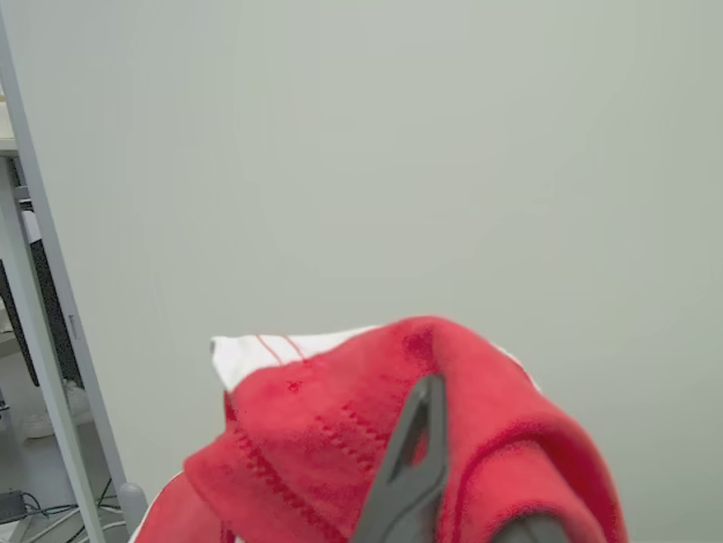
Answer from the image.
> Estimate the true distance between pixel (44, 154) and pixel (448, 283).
About 545 millimeters
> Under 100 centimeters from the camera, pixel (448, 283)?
Yes
